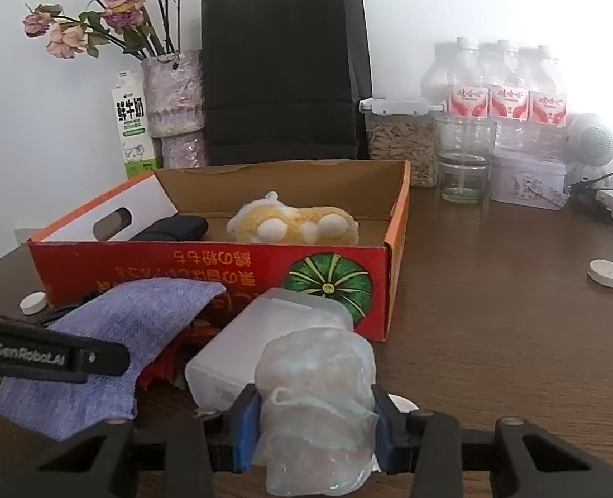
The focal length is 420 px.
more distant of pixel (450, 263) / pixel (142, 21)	Pixel (142, 21)
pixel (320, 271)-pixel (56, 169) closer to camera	Pixel (320, 271)
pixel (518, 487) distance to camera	58 mm
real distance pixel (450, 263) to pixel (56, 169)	1084 mm
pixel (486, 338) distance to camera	266 mm
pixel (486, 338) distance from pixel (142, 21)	658 mm
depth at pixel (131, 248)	291 mm
